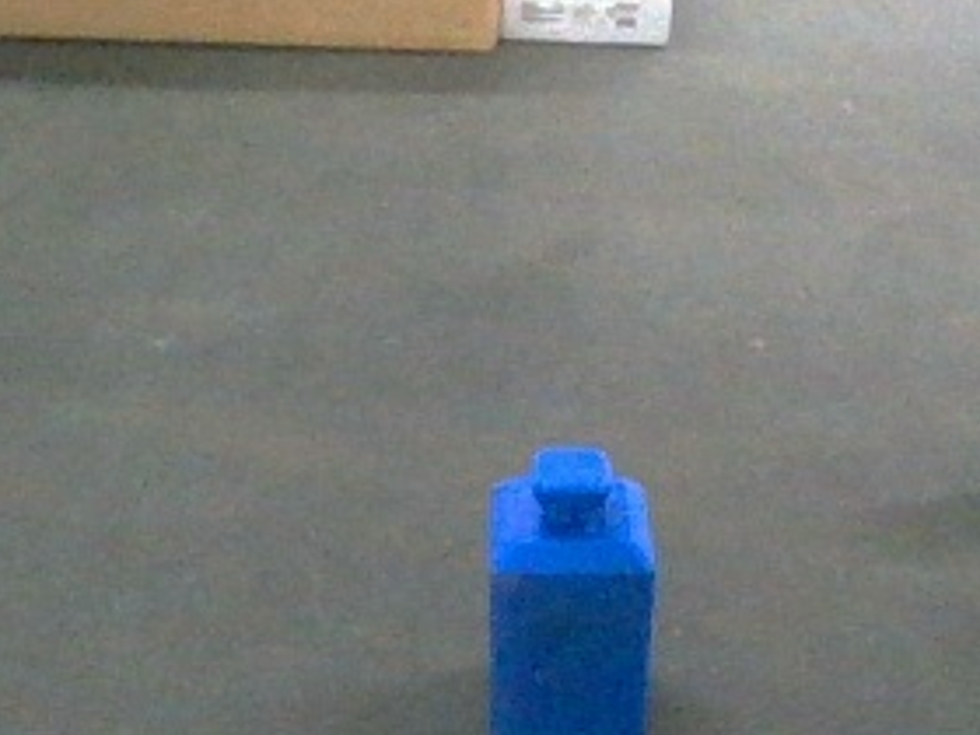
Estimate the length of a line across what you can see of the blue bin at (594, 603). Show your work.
Physical size: about 4.4 cm
Edges: (491, 603), (652, 603)
Apparent size = 652 - 491 = 161 px
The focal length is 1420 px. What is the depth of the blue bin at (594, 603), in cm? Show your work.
Depth = focal length * physical size / apparent size = 1420 * 4.4 / 161 = 38.8 cm
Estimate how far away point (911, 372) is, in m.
0.644
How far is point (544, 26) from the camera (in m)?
1.151
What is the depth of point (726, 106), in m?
1.019
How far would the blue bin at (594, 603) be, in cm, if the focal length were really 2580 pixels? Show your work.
Depth = focal length * physical size / apparent size = 2580 * 4.4 / 161 = 70.5 cm
